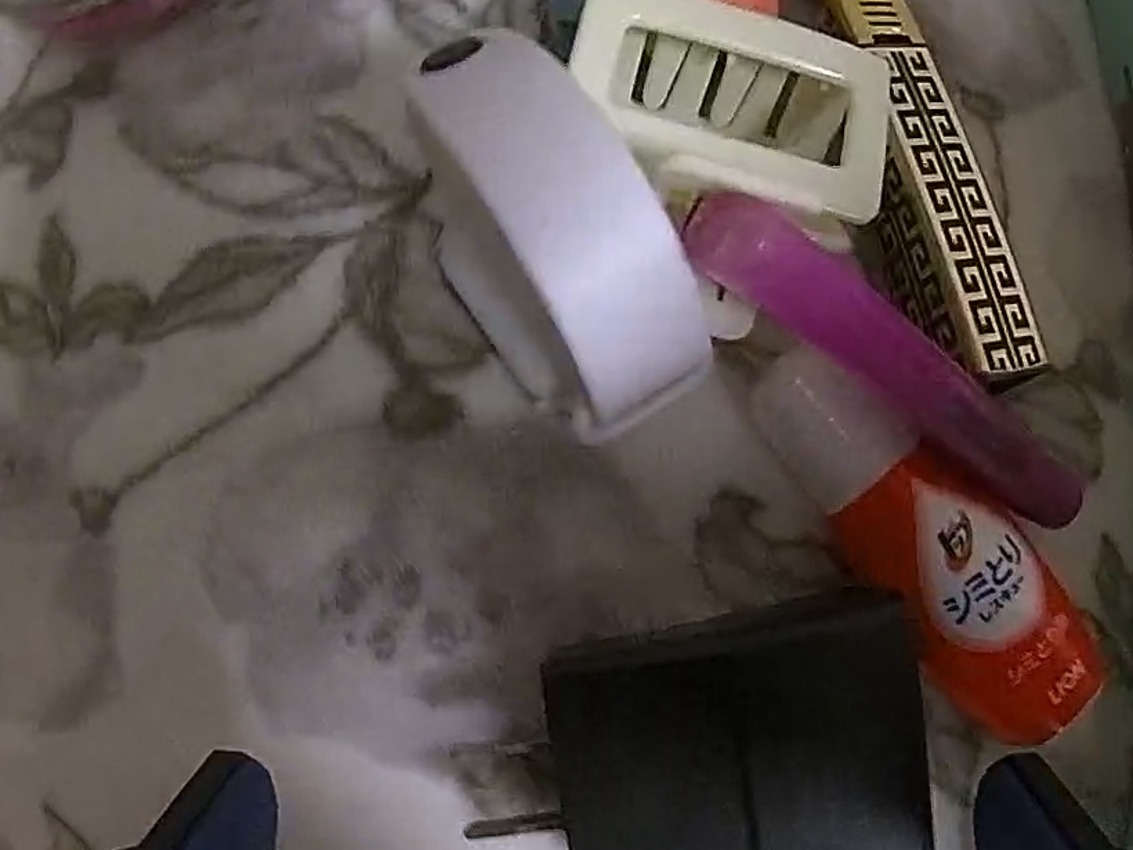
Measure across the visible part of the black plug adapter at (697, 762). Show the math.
True size: about 5.1 cm
Edge pixels: (554, 786), (926, 724)
Size in the image = sqrt((926 - 554)^2 + (786 - 724)^2) = 377 px
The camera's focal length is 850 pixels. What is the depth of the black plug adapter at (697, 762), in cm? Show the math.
Depth = focal length * true size / size in the image = 850 * 5.1 / 377 = 11.5 cm
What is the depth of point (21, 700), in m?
0.126
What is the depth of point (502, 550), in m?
0.136
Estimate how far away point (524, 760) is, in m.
0.133
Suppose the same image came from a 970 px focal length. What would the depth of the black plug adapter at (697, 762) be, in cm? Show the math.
Depth = focal length * true size / size in the image = 970 * 5.1 / 377 = 13.1 cm
